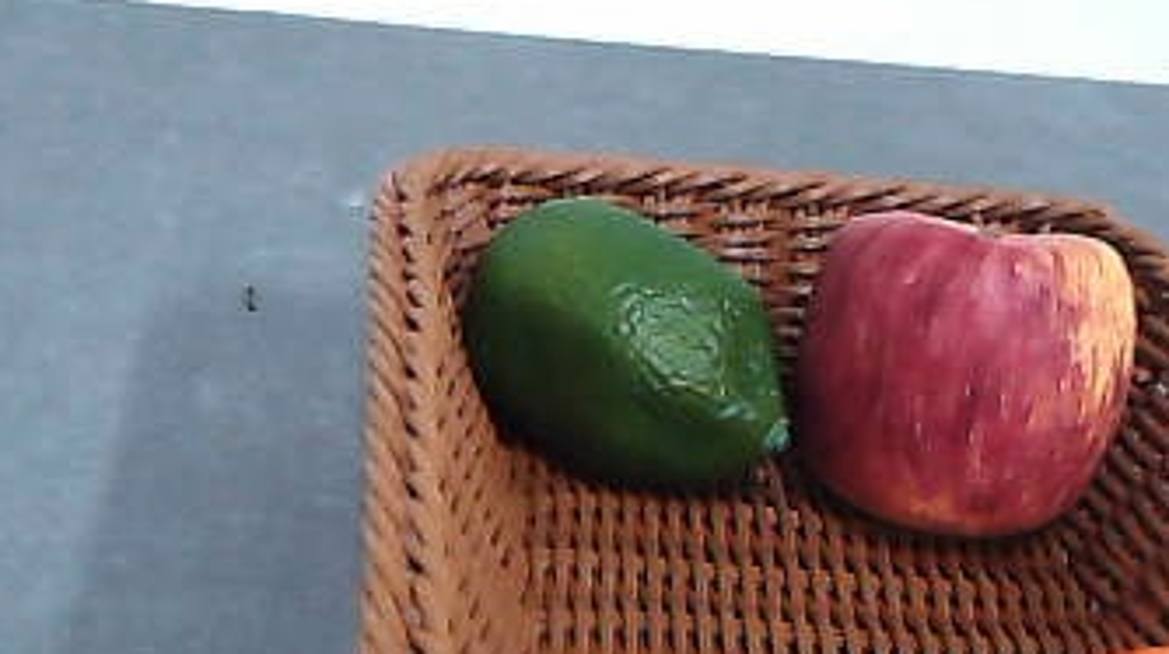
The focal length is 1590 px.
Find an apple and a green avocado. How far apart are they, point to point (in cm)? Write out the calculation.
Apple: pixel (960, 365), depth ≈ 33.1 cm
Green avocado: pixel (621, 347), depth ≈ 34.8 cm
Difference in the image plane ≈ 6.9 cm
Depth difference = 34.8 − 33.1 = 1.7 cm
Straight-line distance = √(difference in the image plane² + depth difference²) = √(6.9² + 1.7²) = 7.1 cm
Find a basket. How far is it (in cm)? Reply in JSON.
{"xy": [540, 603], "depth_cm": 33.6}
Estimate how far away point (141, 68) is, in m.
0.630
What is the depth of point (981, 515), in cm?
34.4
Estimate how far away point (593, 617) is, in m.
0.334
